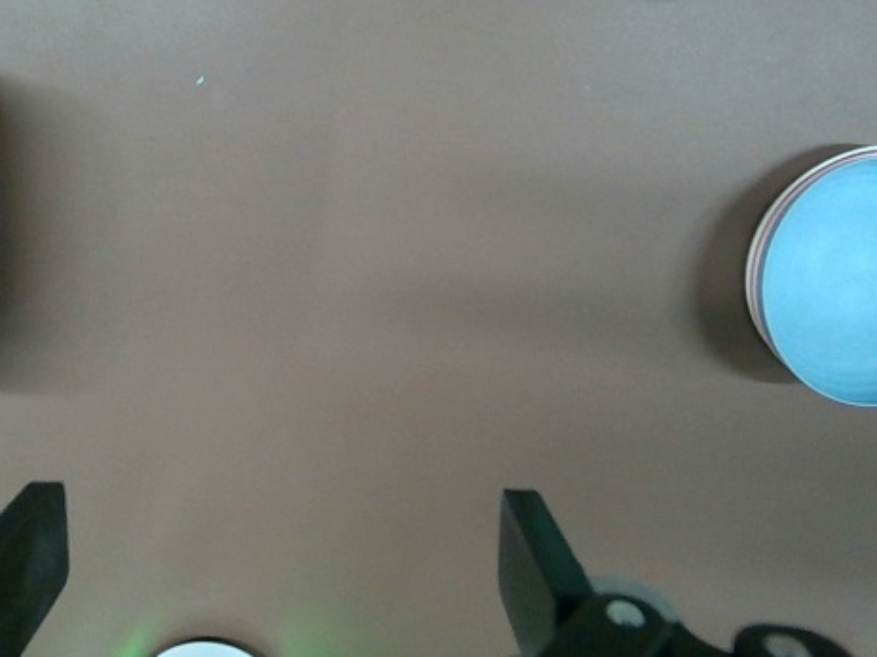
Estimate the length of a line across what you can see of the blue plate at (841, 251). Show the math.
Real size ≈ 19.9 cm
Opposite edges: (839, 156), (839, 399)
Apparent size = 399 − 156 = 243 px
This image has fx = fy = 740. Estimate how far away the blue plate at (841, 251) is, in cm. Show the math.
Distance = focal length × real size ÷ apparent size = 740 × 19.9 ÷ 243 = 60.6 cm
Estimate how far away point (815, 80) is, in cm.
57.9
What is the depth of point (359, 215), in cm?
60.9
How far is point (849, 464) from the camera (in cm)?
66.1
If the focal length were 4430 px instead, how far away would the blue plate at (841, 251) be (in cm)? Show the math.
Distance = focal length × real size ÷ apparent size = 4430 × 19.9 ÷ 243 = 362.8 cm
